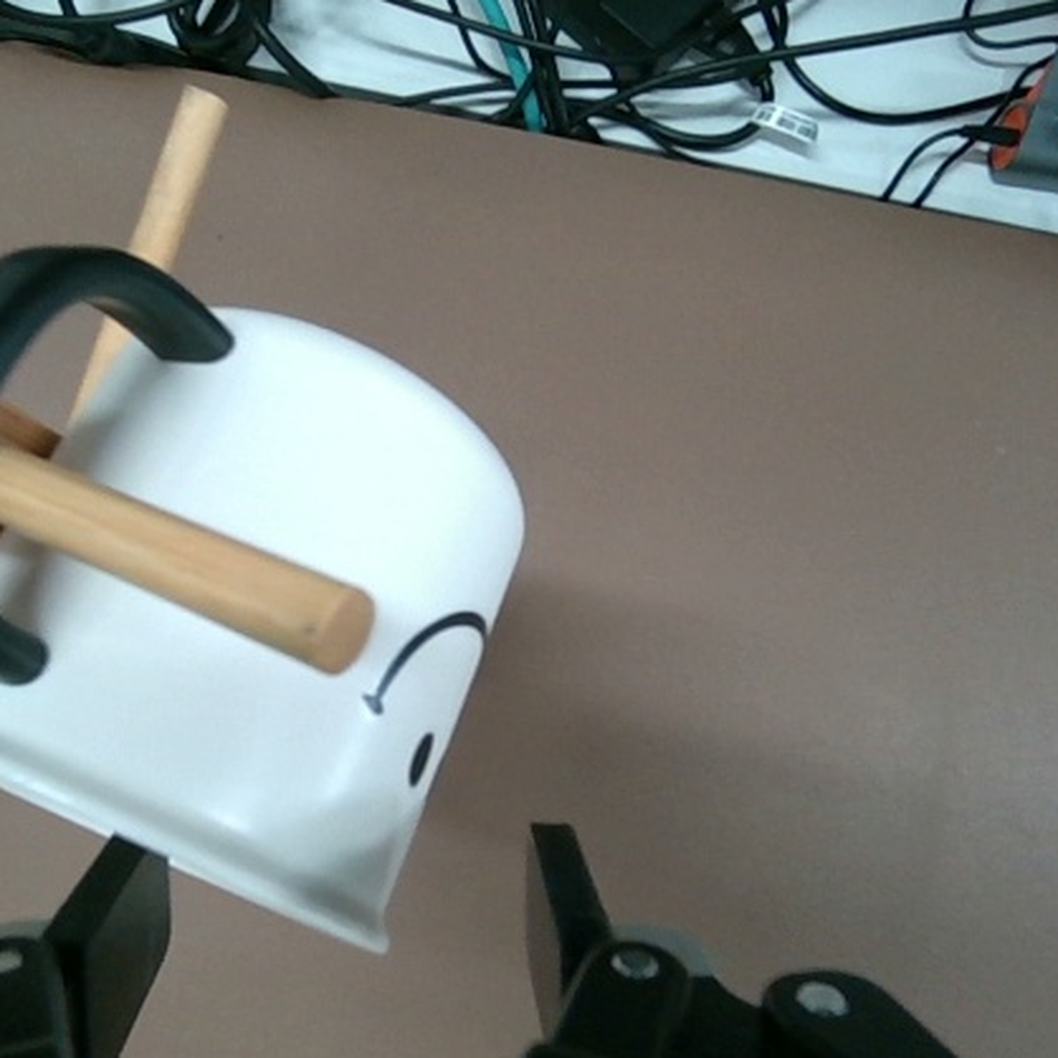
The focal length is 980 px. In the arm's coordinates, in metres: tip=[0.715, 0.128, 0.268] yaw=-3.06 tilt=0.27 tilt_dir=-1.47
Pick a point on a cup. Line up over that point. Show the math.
Cup: at (221, 737)
Spot straight below the gripper: (343, 903)
Gap right in the picture ≈ -0.014 m
Gap up in the picture ≈ 0.028 m
Picture right, in the arm's axes = (cos(yaw), sin(yaw)) = (cos(-3.06), sin(-3.06)) = (-0.997, -0.082)
Picture up, in the arm's axes = (-sin(yaw), cos(yaw)) = (0.082, -0.997)
Move = gap right × picture right + gap up × picture up = -0.014 × (-0.997, -0.082) + 0.028 × (0.082, -0.997) = (0.016, -0.027) m
New position = tip + move = (0.715, 0.128) + (0.016, -0.027) = (0.731, 0.101) m
Distance to move = √(0.016² + (-0.027)²) = 0.031 m
Lined up to begin with (within 0.02 m)? 0.031 ≥ 0.02, so no
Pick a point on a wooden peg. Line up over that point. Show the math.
Wooden peg: at (158, 560)
Spot straight below the gripper: (343, 903)
Gap right in the picture ≈ -0.016 m
Gap up in the picture ≈ 0.048 m
Picture right, in the arm's axes = (cos(yaw), sin(yaw)) = (cos(-3.06), sin(-3.06)) = (-0.997, -0.082)
Picture up, in the arm's axes = (-sin(yaw), cos(yaw)) = (0.082, -0.997)
Move = gap right × picture right + gap up × picture up = -0.016 × (-0.997, -0.082) + 0.048 × (0.082, -0.997) = (0.020, -0.047) m
New position = tip + move = (0.715, 0.128) + (0.020, -0.047) = (0.735, 0.081) m
Distance to move = √(0.020² + (-0.047)²) = 0.051 m
Lined up to begin with (within 0.02 m)? 0.051 ≥ 0.02, so no
